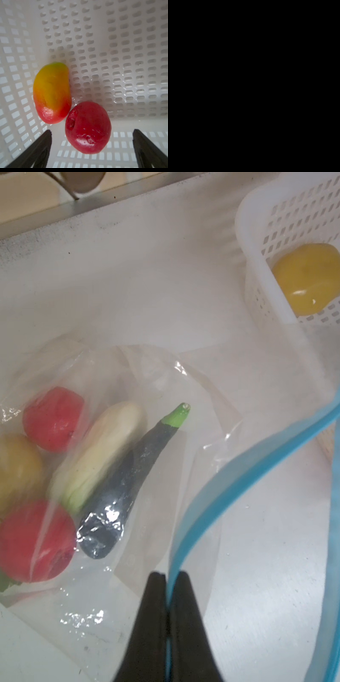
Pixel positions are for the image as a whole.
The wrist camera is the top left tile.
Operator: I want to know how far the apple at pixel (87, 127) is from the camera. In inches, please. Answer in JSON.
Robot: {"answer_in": 4.3}
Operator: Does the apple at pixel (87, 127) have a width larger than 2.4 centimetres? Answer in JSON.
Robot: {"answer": true}
